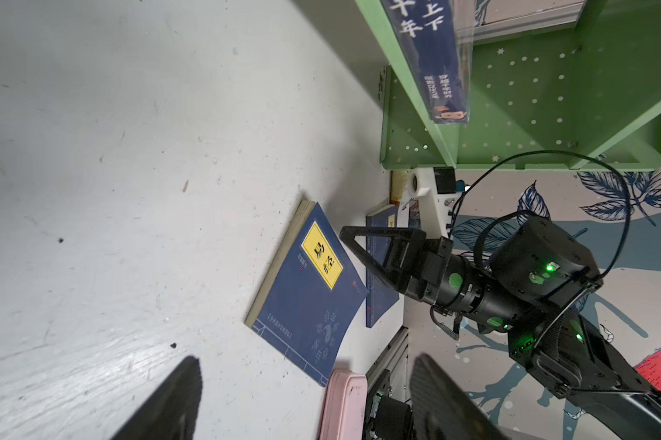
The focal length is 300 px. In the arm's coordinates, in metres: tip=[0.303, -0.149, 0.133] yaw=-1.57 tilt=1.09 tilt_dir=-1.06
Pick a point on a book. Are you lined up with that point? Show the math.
Book: pixel (311, 294)
Spot straight below the gripper: (103, 301)
Error right in the image: about 0.202 m
Error up in the image: about -0.051 m (measured in the arm's xy plane; from this camera angle, the point appears above the landing spot)
Image right, in the arm's axes = (cos(yaw), sin(yaw)) = (cos(-1.57), sin(-1.57)) = (0.001, -1.000)
Image up, in the arm's axes = (-sin(yaw), cos(yaw)) = (1.000, 0.001)
Move = error right * image right + error up * image up = 0.202 * (0.001, -1.000) + (-0.051) * (1.000, 0.001) = (-0.051, -0.202) m
Goal = tip + move = (0.303, -0.149) + (-0.051, -0.202) = (0.252, -0.351) m
Length of the move = sqrt((-0.051)^2 + (-0.202)^2) = 0.208 m
Lined up (within 0.02 m)? 0.208 >= 0.02, so no
